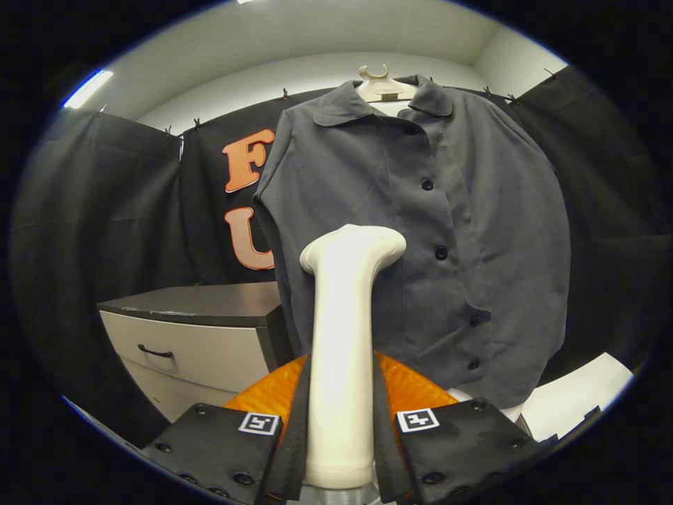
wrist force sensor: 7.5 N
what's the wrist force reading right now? The wrist force sensor reads 7.5 N.
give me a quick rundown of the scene A gripper is holding a smooth white handle-like object in front of a dark grey button-up shirt on a hanger. Black curtains hang behind it with orange letters on them, and a pale cabinet with a dark top stands to the left.
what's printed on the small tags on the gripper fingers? Each tag has a black and white square marker pattern, like a fiducial.
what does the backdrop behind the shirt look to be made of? black fabric
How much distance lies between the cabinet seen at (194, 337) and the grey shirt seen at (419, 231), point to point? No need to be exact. I get 38 cm.
